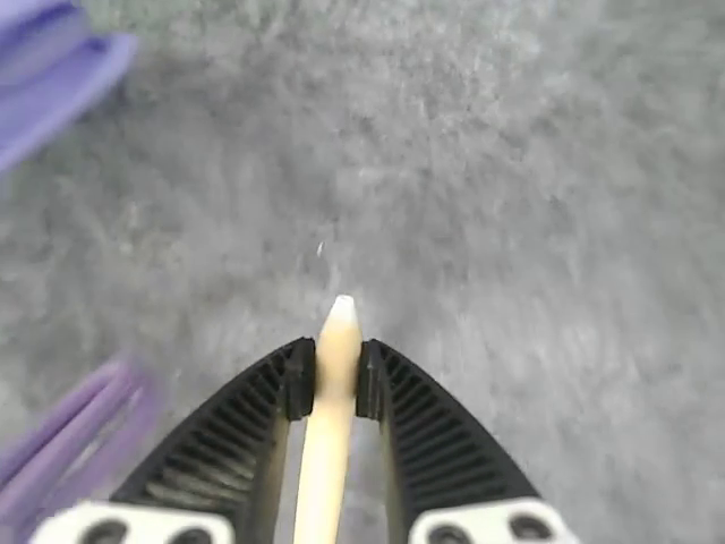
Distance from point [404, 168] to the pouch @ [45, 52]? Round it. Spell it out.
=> Twelve centimetres.
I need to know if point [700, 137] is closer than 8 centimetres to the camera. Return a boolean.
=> False
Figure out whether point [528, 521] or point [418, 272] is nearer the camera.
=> Point [528, 521].
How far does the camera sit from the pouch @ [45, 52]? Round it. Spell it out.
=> Sixteen centimetres.
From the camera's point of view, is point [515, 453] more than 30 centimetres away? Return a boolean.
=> False
